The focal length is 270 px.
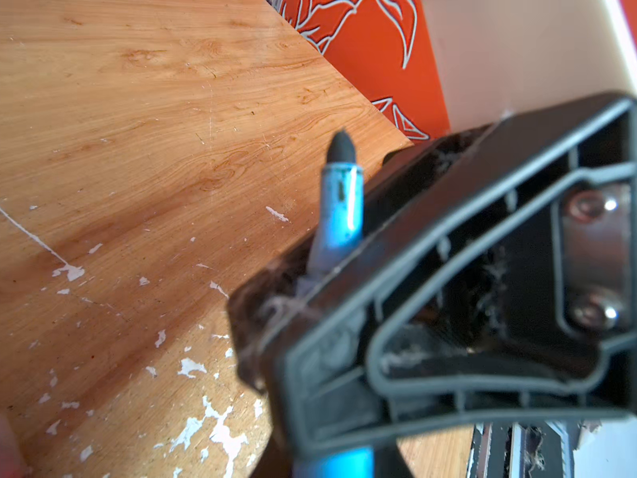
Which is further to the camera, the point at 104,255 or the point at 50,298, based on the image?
the point at 104,255

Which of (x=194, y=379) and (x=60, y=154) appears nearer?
(x=194, y=379)

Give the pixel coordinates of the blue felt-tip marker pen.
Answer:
(340, 207)

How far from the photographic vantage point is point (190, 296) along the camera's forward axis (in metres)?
0.225

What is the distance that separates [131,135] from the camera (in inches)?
10.83

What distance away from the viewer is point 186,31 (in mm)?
400

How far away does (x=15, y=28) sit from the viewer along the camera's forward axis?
0.279 m

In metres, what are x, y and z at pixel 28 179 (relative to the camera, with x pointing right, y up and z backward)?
(-0.229, 0.044, -0.217)

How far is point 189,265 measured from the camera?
23.7 centimetres

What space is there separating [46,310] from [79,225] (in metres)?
0.063

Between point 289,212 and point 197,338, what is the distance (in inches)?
6.10

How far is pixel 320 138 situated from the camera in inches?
16.20

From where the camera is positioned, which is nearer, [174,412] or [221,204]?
[174,412]

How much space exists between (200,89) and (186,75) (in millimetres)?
27

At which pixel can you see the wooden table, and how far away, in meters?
[102, 124], 0.268 meters

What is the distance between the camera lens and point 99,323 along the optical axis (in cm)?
19.3

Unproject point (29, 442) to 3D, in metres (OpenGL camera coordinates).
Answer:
(-0.158, -0.104, -0.156)

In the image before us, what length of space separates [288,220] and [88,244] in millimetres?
174

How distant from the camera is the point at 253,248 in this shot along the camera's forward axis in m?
0.271
